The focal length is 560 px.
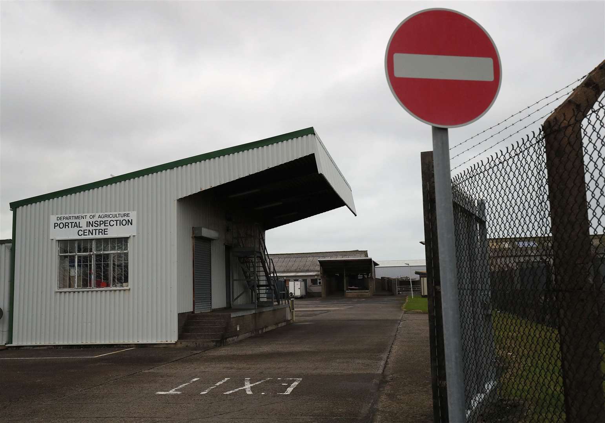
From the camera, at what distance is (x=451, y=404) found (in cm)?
276

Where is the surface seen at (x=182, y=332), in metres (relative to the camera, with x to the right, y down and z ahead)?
(-3.19, 3.23, 14.90)

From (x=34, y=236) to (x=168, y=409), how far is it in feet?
34.8

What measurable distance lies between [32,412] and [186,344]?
7.38 meters

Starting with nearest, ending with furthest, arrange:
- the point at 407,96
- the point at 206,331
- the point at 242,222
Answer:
the point at 407,96 → the point at 206,331 → the point at 242,222

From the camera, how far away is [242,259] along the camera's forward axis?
2088 cm

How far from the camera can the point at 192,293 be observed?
52.1ft

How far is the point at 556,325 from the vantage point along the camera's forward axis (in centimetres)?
372

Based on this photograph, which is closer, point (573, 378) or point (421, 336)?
point (573, 378)

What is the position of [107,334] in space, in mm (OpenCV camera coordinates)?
(-5247, 3306, 15039)

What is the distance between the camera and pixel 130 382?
30.2 feet

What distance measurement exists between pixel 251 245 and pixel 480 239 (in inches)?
646

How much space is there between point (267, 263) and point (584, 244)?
18.8m

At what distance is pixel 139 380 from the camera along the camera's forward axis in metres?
9.45

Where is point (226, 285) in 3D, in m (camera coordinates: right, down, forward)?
(-2.67, 2.60, 19.55)

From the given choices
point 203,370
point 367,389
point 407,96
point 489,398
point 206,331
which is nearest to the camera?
point 407,96

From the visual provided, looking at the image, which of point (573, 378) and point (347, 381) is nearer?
point (573, 378)

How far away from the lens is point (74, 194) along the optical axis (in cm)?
1560

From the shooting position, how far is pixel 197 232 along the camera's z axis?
52.4 ft

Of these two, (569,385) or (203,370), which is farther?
(203,370)

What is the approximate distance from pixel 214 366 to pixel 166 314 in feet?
14.4

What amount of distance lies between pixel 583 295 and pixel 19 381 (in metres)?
9.56

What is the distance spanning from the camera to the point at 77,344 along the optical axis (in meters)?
15.1
